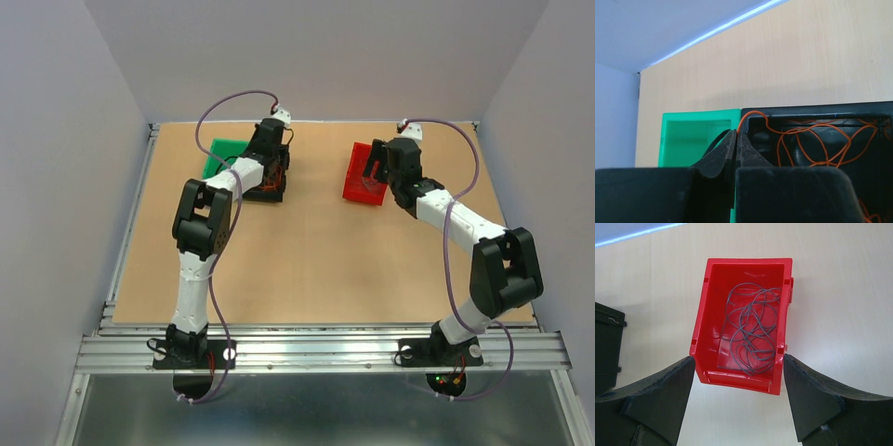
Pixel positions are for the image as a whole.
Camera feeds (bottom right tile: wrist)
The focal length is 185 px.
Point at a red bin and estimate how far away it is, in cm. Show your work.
Pixel: (735, 379)
Edges: (732, 386), (750, 258)
Apparent size = sqrt((750 - 732)^2 + (386 - 258)^2) = 129 px
Physical size ≈ 17.8 cm
Depth = focal length * physical size / apparent size = 185 * 17.8 / 129 = 25.5 cm
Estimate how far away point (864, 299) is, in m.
0.281
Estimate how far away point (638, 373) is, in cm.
33.6
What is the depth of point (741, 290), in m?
0.308
